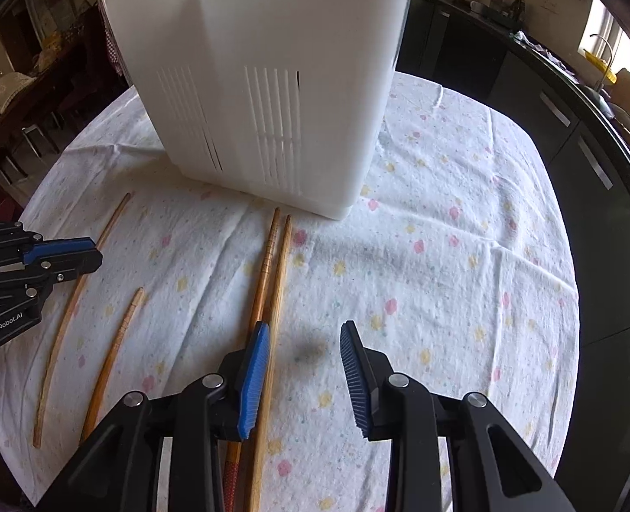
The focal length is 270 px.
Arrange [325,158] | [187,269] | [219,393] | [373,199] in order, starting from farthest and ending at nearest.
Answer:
[373,199] → [187,269] → [325,158] → [219,393]

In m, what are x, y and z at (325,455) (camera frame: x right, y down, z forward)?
(0.007, 0.098, 0.105)

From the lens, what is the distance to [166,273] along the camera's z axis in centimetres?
14.4

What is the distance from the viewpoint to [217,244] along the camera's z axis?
0.154 m

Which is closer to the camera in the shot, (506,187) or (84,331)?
(84,331)

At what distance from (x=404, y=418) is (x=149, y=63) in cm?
17.5

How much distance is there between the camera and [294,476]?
99 millimetres

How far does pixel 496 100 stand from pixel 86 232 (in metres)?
1.018

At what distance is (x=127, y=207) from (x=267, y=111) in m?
0.141

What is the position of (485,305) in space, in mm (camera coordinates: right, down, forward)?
(109, 30, 143)

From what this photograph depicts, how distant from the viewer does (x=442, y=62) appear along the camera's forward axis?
966 millimetres

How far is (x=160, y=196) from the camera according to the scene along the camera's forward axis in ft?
0.561

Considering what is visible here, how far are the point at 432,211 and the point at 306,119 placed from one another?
0.371ft

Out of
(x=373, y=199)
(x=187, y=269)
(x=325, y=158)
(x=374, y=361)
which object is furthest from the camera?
(x=373, y=199)

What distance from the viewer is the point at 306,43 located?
0.226 feet

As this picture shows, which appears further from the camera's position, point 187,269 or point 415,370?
point 187,269

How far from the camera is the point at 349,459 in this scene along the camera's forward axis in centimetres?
10.4

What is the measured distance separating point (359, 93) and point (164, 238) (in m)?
0.143

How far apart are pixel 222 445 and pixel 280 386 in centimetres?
4.6

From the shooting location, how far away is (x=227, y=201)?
169mm

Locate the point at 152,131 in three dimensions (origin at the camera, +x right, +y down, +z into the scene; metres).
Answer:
(-0.161, -0.127, 0.211)

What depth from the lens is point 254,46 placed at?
7.4 centimetres

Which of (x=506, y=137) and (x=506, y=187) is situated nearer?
(x=506, y=187)
